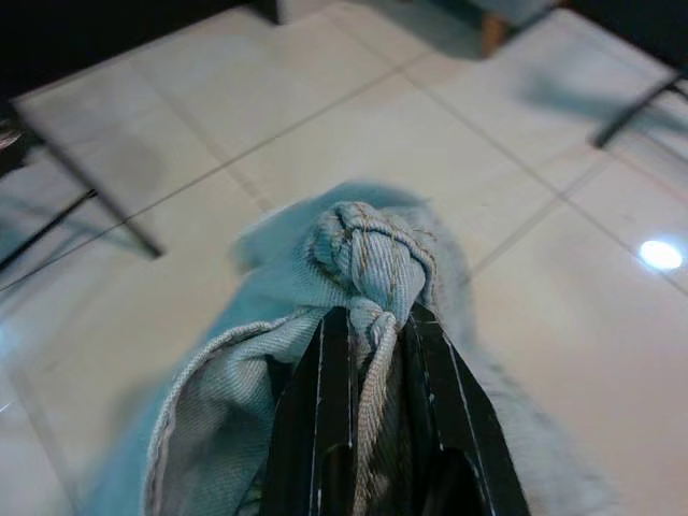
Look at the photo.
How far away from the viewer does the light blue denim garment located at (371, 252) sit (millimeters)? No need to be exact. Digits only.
102
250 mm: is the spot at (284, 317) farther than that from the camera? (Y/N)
N.
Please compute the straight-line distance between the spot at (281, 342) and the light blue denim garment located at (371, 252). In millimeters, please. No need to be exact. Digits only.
30
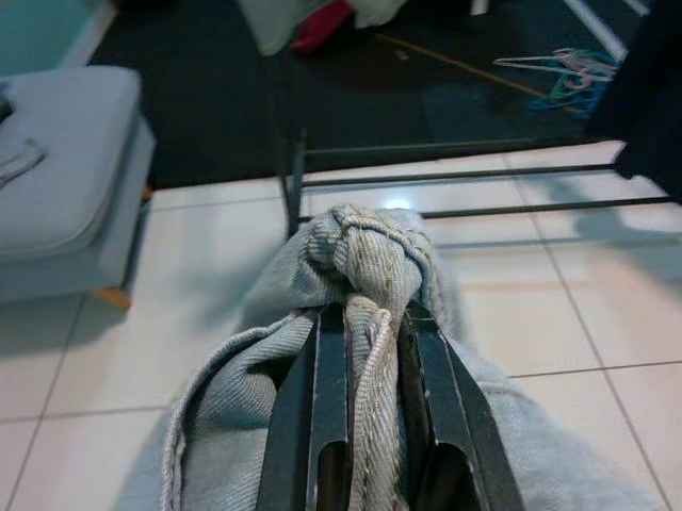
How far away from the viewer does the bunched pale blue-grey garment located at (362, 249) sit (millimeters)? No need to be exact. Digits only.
104
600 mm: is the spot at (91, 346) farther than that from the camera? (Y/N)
Y.
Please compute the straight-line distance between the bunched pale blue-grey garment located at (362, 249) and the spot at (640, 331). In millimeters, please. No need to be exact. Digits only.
971
